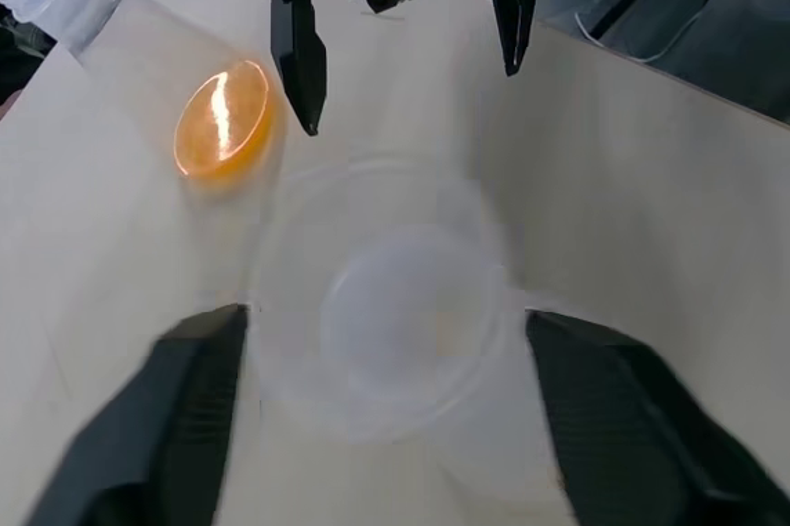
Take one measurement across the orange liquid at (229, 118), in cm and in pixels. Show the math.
Physical size ≈ 10.3 cm
Edge pixels: (197, 182), (256, 65)
Size in the image = √((256 − 197)² + (182 − 65)²) = 131 px
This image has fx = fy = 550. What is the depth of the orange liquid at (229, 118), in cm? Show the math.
Depth = focal length × physical size ÷ size in the image = 550 × 10.3 ÷ 131 = 43.2 cm
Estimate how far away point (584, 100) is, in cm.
27.3
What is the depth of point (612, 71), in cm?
27.2
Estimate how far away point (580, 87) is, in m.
0.277
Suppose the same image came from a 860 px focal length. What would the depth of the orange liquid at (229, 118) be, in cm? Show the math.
Depth = focal length × physical size ÷ size in the image = 860 × 10.3 ÷ 131 = 67.6 cm
